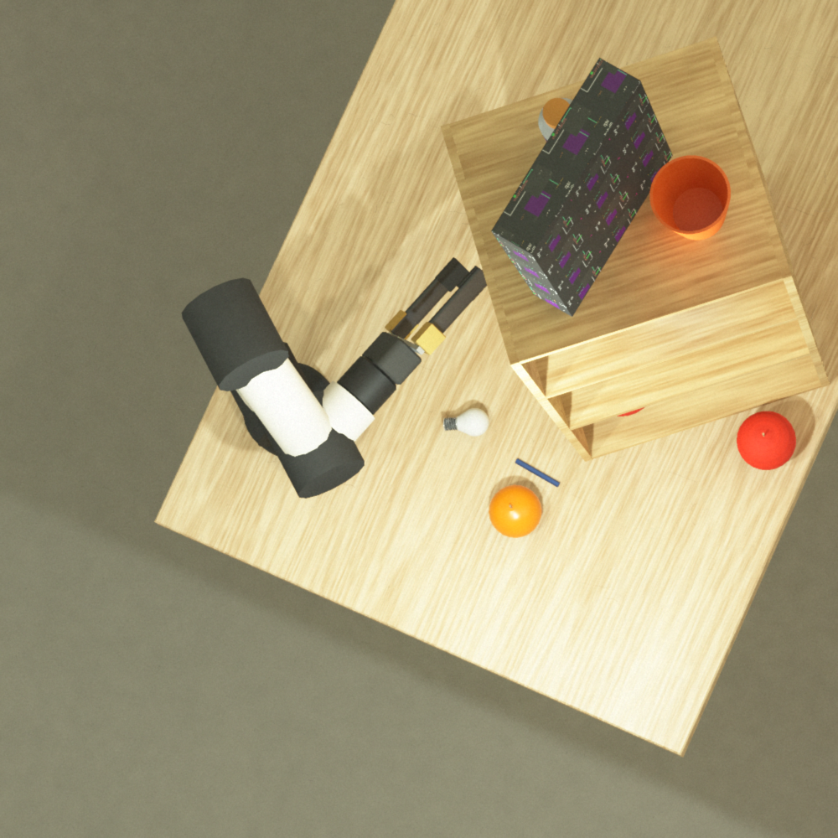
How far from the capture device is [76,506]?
17.067 ft

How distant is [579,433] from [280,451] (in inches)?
14.08

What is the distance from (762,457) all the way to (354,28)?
4.552 ft

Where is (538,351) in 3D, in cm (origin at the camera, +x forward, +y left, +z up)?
(367.1, -12.4, 7.0)

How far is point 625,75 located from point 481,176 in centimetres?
33.9

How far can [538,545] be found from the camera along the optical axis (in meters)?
4.217

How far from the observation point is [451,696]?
5.046 m

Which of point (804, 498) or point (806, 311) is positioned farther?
point (804, 498)

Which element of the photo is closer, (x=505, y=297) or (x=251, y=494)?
(x=505, y=297)

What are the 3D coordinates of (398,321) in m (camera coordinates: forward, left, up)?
(4.147, 0.024, 0.115)

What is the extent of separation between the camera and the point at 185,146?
527.7 cm

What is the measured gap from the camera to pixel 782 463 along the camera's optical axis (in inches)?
163.15

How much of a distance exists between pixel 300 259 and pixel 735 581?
672 millimetres

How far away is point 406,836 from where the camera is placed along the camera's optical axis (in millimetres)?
5020

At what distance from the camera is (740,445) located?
4.145 m

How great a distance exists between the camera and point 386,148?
4.345 meters

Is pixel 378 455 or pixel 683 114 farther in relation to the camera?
pixel 378 455
